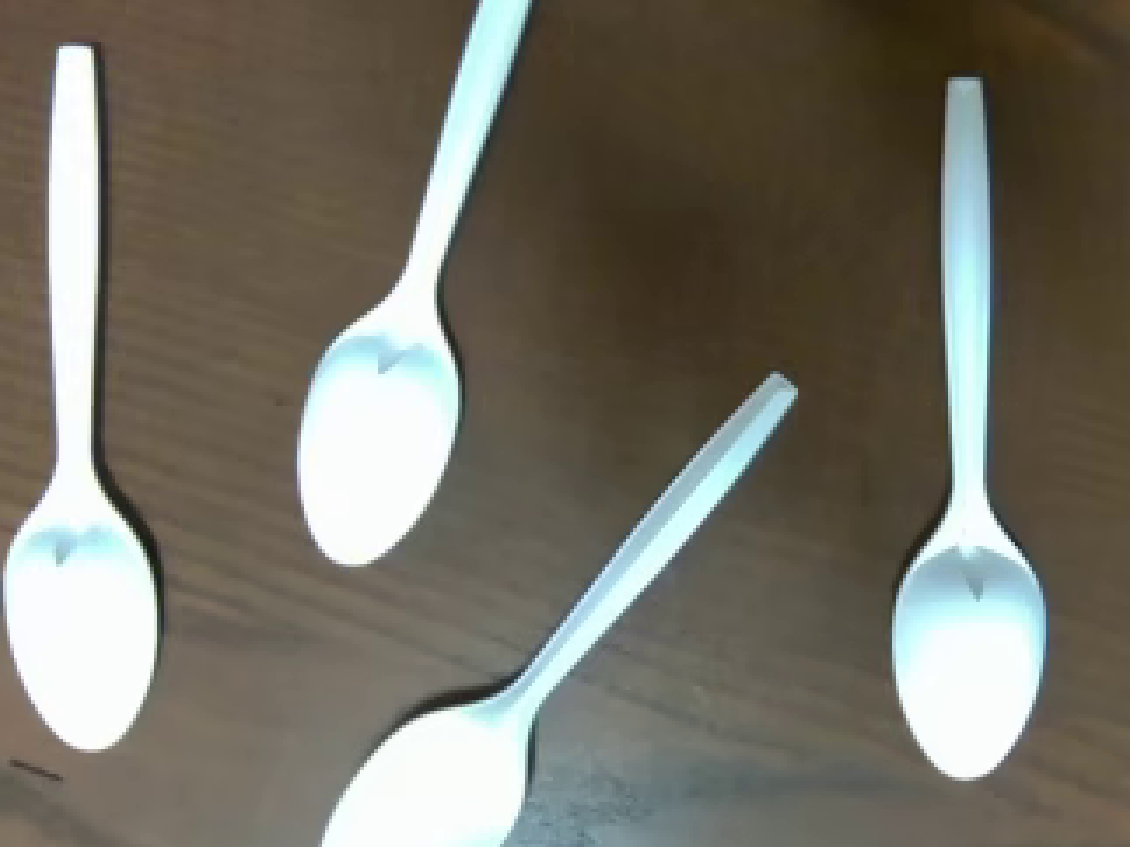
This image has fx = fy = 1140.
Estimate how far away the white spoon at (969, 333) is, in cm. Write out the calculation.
Actual size: about 17.0 cm
Edge pixels: (969, 82), (969, 778)
Size in pixels = 778 - 82 = 696 px
Depth = focal length * actual size / size in pixels = 1140 * 17.0 / 696 = 27.8 cm
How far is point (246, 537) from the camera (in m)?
0.279
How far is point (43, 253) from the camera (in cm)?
27.4
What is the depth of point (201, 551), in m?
0.279
